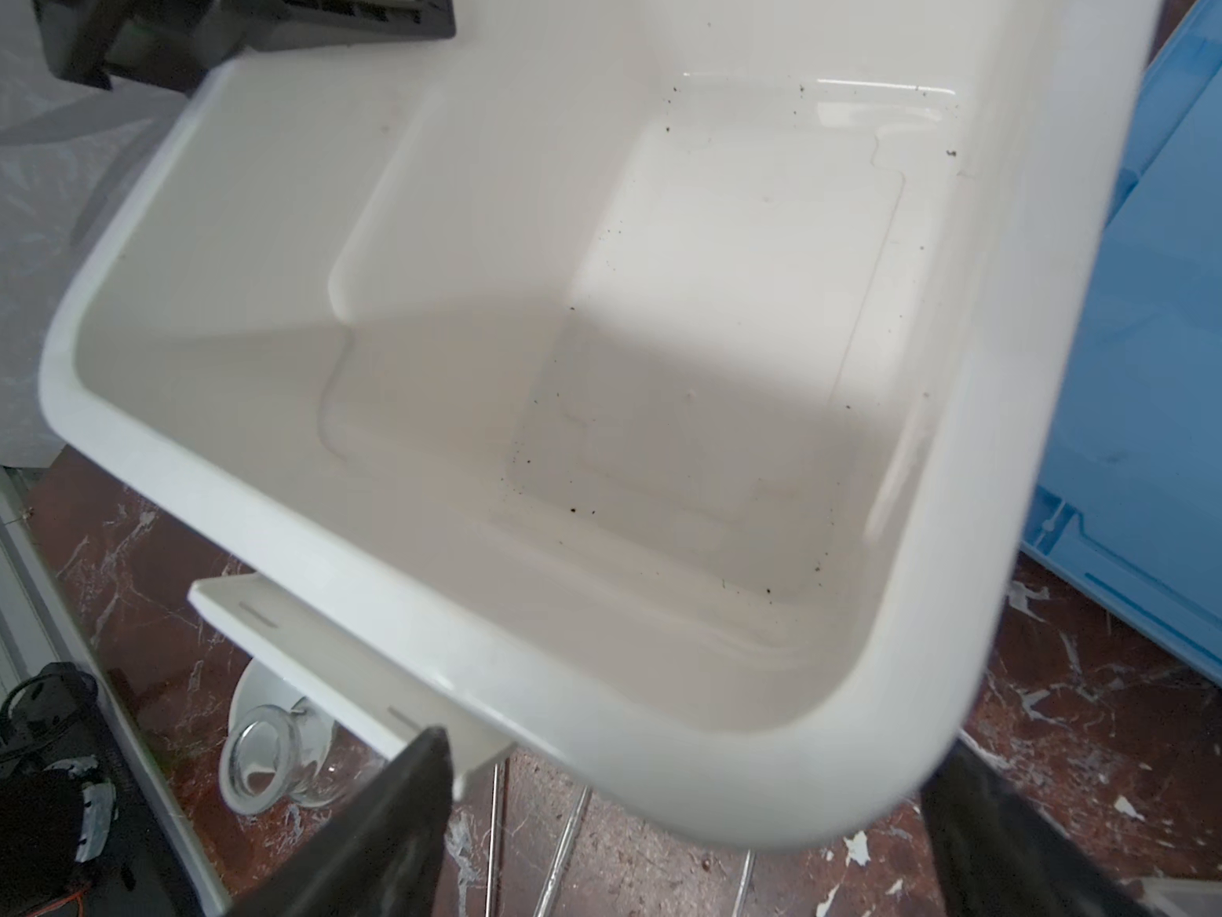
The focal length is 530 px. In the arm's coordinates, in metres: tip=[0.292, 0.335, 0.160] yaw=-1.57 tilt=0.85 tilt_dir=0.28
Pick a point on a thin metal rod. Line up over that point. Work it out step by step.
Thin metal rod: at (575, 820)
Spot straight below the gripper: (672, 752)
Error right in the picture ≈ -0.092 m
Error up in the picture ≈ -0.051 m
Picture right, in the arm's axes = (cos(yaw), sin(yaw)) = (cos(-1.57), sin(-1.57)) = (0.001, -1.000)
Picture up, in the arm's axes = (-sin(yaw), cos(yaw)) = (1.000, 0.001)
Move = error right × picture right + error up × picture up = -0.092 × (0.001, -1.000) + (-0.051) × (1.000, 0.001) = (-0.051, 0.092) m
Target = tip + move = (0.292, 0.335) + (-0.051, 0.092) = (0.241, 0.427) m
Distance to move = √((-0.051)² + 0.092²) = 0.105 m
Lined up already (within 0.02 m)? 0.105 ≥ 0.02, so no
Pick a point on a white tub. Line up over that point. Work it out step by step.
White tub: at (570, 323)
Spot straight below the gripper: (672, 752)
Error right in the picture ≈ -0.106 m
Error up in the picture ≈ 0.185 m
Picture right, in the arm's axes = (cos(yaw), sin(yaw)) = (cos(-1.57), sin(-1.57)) = (0.001, -1.000)
Picture up, in the arm's axes = (-sin(yaw), cos(yaw)) = (1.000, 0.001)
Move = error right × picture right + error up × picture up = -0.106 × (0.001, -1.000) + 0.185 × (1.000, 0.001) = (0.185, 0.106) m
Target = tip + move = (0.292, 0.335) + (0.185, 0.106) = (0.477, 0.441) m
Distance to move = √(0.185² + 0.106²) = 0.213 m
Lined up already (within 0.02 m)? 0.213 ≥ 0.02, so no
